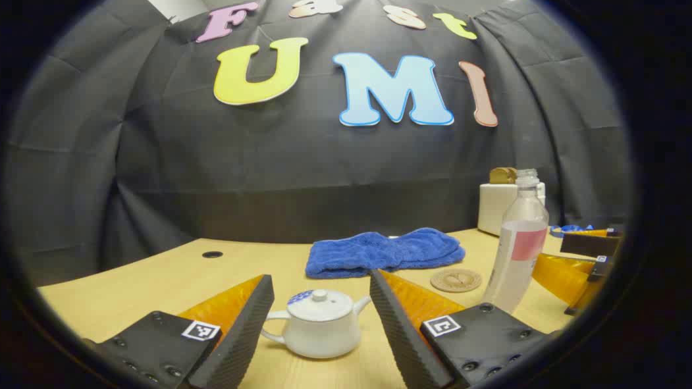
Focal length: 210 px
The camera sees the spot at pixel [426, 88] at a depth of 24.7 inches.
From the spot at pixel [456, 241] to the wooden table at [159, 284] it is 24.8 inches.
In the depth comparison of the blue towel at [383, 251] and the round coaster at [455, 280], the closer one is the round coaster.
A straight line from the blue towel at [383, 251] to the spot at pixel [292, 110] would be 20.3 inches long.
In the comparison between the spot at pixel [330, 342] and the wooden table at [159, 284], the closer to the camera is the spot at pixel [330, 342].
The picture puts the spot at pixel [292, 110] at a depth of 23.1 inches.
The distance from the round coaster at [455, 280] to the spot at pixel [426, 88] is 26.7 inches.
